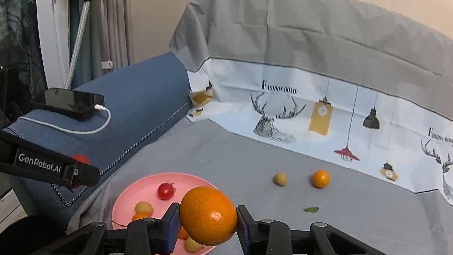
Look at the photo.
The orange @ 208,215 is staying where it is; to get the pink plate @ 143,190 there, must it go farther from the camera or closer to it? closer
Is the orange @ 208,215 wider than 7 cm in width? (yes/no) no
